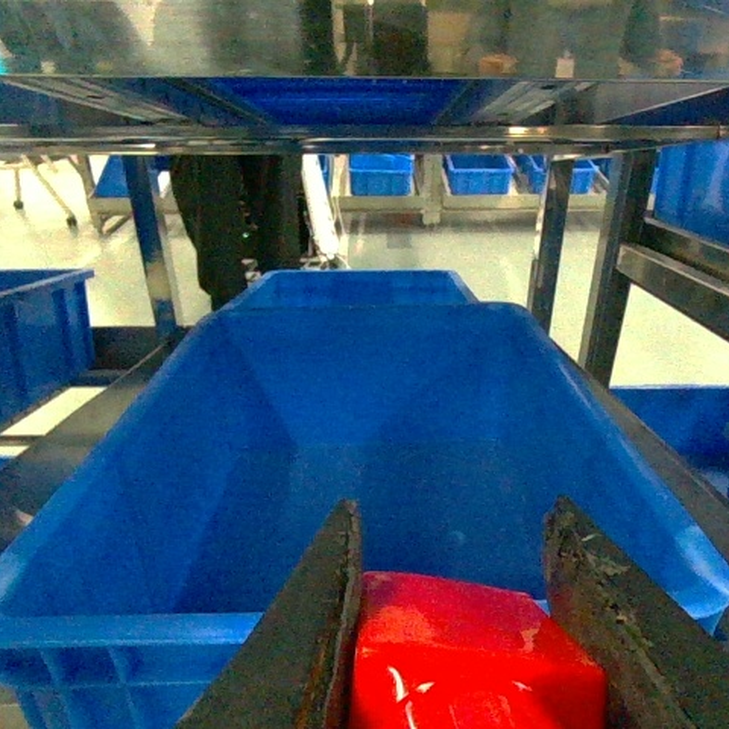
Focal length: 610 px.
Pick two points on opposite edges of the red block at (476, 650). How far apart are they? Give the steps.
Actual span ~ 3.0 cm
Edge pixels: (356, 650), (583, 650)
Span in pixels = 583 - 356 = 227 px
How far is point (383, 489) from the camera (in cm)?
61.6
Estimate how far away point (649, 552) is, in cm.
31.3
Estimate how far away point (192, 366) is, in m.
0.529
